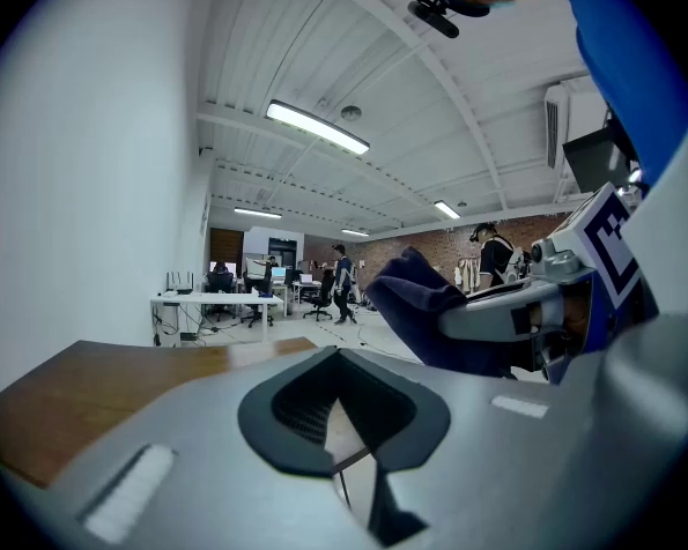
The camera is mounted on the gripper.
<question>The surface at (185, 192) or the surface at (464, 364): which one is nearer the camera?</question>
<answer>The surface at (464, 364) is nearer the lens.</answer>
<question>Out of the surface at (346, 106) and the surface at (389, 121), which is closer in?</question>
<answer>Should be the surface at (346, 106).</answer>
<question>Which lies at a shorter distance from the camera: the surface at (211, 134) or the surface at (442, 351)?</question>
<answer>Pretty sure it's the surface at (442, 351).</answer>
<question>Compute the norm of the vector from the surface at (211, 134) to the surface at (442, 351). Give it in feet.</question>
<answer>It comes to 10.2 feet.</answer>
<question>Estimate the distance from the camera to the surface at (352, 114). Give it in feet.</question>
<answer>The camera is 5.5 feet from the surface at (352, 114).</answer>
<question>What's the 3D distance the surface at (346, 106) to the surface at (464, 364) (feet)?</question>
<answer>Roughly 8.4 feet in a straight line.</answer>
